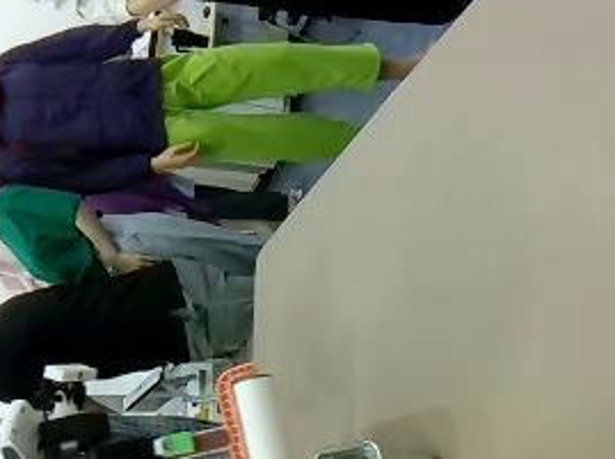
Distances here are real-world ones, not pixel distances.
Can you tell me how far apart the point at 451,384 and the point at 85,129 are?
7.289 ft

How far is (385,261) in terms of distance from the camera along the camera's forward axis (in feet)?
2.603

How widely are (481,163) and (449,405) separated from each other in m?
0.190

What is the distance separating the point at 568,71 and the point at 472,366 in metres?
0.226

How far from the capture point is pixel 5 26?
5.374 meters

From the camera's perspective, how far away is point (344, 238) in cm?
92.4

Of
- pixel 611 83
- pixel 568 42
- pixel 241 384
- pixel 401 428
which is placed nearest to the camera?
pixel 611 83

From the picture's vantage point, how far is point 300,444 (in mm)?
993

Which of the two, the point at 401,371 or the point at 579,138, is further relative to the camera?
the point at 401,371

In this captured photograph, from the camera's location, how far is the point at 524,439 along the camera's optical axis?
1.694 ft

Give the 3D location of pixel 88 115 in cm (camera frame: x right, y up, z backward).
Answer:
(-71.6, 38.3, -264.3)

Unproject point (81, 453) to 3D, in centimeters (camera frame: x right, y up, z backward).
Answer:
(-24.2, -23.1, -83.2)

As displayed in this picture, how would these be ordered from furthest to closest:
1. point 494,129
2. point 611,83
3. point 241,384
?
1. point 241,384
2. point 494,129
3. point 611,83

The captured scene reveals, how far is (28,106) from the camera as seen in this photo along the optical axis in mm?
2573

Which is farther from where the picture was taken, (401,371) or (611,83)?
(401,371)

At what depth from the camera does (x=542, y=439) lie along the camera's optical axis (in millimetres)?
494

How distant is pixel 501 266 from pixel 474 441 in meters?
0.129

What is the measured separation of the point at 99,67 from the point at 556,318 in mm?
2414

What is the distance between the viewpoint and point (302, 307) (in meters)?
1.044

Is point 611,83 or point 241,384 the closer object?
point 611,83

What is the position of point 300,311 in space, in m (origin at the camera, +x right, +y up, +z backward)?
(-0.009, -0.105, -1.057)

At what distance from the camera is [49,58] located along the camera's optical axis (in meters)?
2.641

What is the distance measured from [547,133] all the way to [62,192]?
2.374 metres
